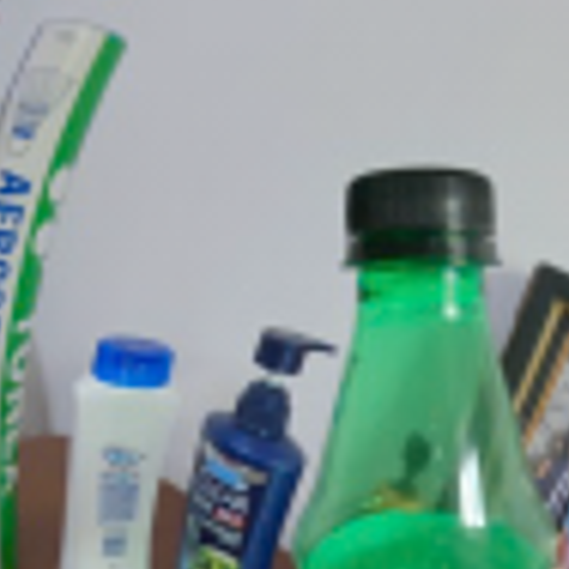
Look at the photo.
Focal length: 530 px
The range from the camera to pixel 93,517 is 13.3 inches.
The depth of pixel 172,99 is 23.7 inches.
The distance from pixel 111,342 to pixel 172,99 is 14.5 inches.
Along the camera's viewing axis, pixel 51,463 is 21.2 inches out.
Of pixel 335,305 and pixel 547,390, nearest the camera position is pixel 547,390.
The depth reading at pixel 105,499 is 13.4 inches.
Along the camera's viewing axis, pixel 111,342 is 13.4 inches out.
